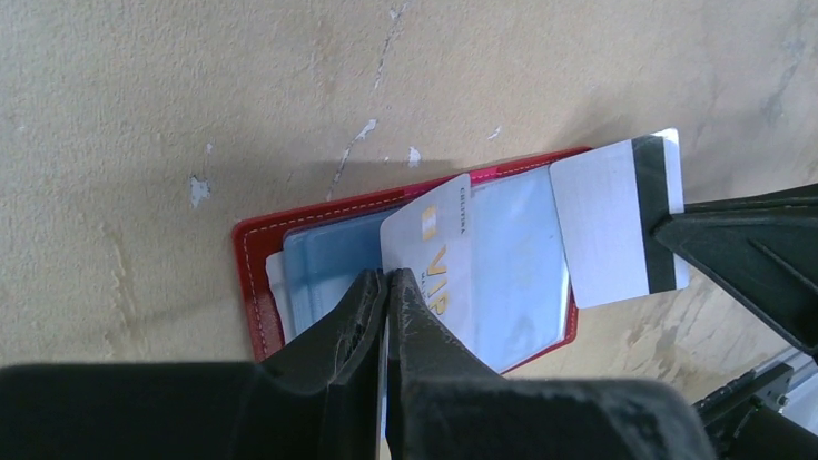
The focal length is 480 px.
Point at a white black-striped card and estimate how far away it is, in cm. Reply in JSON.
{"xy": [616, 217], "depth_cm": 21.2}
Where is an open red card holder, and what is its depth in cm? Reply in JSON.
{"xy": [252, 251], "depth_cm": 14.5}
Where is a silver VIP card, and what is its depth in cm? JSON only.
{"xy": [436, 251], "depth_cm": 17.2}
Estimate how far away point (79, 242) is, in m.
0.12
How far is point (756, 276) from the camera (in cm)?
20.5
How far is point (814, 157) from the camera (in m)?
0.37
